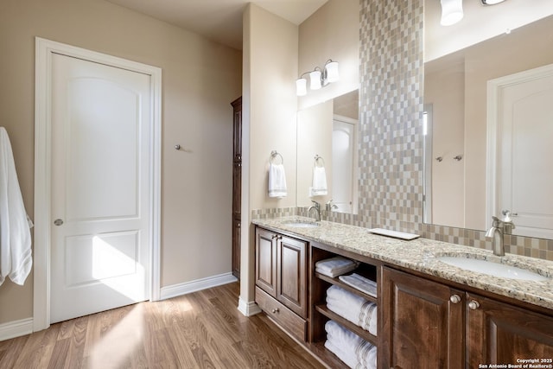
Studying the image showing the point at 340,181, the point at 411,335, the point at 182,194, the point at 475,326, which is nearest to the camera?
the point at 475,326

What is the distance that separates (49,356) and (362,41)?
3278 millimetres

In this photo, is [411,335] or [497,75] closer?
[411,335]

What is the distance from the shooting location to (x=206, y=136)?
2.86m

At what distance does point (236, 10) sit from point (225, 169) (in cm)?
165

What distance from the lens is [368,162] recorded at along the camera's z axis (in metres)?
1.92

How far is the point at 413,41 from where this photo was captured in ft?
5.37

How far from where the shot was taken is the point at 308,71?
2527 mm

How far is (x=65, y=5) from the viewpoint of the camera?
213 centimetres

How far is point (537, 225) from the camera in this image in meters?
1.19

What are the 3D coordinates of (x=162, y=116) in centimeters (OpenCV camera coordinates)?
(-118, -71, 256)

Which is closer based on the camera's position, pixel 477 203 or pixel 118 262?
pixel 477 203

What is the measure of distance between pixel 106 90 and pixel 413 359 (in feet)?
9.84

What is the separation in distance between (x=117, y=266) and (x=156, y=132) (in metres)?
1.36

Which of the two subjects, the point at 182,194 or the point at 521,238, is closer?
the point at 521,238

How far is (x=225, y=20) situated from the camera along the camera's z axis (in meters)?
2.56

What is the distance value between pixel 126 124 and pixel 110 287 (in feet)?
5.13

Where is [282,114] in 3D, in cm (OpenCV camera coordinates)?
(6, -71, 251)

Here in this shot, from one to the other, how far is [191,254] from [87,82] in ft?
6.36

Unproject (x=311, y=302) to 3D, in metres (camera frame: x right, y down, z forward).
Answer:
(0.24, 0.82, 1.71)

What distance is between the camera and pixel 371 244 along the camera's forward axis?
1.45 m

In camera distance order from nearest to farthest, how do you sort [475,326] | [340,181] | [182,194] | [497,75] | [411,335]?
[475,326] → [411,335] → [497,75] → [340,181] → [182,194]

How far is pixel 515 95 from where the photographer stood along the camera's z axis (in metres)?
1.26
